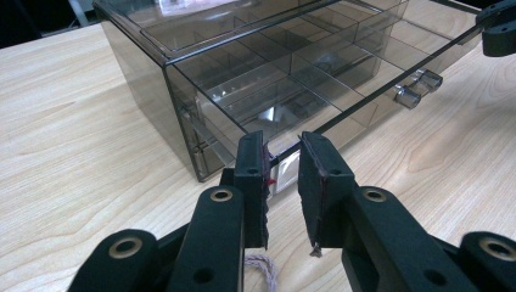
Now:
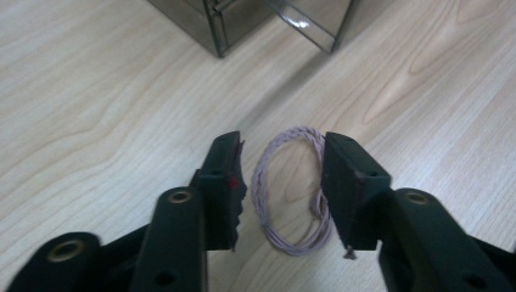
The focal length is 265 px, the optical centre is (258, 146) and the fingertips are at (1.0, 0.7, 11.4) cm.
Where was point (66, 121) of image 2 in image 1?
[56, 222]
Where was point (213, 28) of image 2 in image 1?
[194, 160]
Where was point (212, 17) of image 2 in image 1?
[193, 152]
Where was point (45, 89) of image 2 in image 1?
[51, 191]
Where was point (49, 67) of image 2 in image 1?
[61, 173]
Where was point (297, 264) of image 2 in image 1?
out of view
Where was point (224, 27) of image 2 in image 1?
[205, 159]
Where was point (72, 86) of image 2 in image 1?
[73, 192]
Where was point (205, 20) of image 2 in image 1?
[188, 153]
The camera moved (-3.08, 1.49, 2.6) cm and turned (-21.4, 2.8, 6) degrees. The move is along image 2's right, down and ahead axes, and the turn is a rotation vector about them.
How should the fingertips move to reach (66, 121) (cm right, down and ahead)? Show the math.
In image 1: (56, 222)
Lens distortion: small, but the parallax is too slight for a reliable depth
Depth by eye ≈ 16.8 cm
Right of the camera = (x − centre x) × depth ÷ focal length = (66 − 258) × 16.8 ÷ 265 = -12.2 cm
Down from the camera = (y − centre y) × depth ÷ focal length = (121 − 146) × 16.8 ÷ 265 = -1.6 cm
Offset = (right, down, depth) − fingertips = (-12.2, -1.6, 16.8) − (1.0, 0.7, 11.4) = (-13.2, -2.3, 5.4) cm
Would the fingertips close on that exact spot? no
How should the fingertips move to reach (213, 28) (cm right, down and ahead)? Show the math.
In image 1: (194, 160)
Lens distortion: small
Corrected for the turn = (194, 160) rotated by (21.4, -2.8, -6) degrees = (173, 66)
Disparity in x = 173 − 213 = -40 px
Pixels from centre = 173 − 258 = -85 px
Depth = (focal length × move right − pixels from centre × move ahead) ÷ disparity = (265 × (-3.08) − (-85) × 2.6) ÷ (-40) = (-816.2 − (-221)) ÷ (-40) = -595.2 ÷ (-40) = 14.9 cm
Right of the camera = (x − centre x) × depth ÷ focal length = (213 − 258) × 14.9 ÷ 265 = -2.5 cm
Down from the camera = (y − centre y) × depth ÷ focal length = (28 − 146) × 14.9 ÷ 265 = -6.6 cm
Offset = (right, down, depth) − fingertips = (-2.5, -6.6, 14.9) − (1.0, 0.7, 11.4) = (-3.5, -7.3, 3.5) cm
Would the fingertips close on that exact spot? no
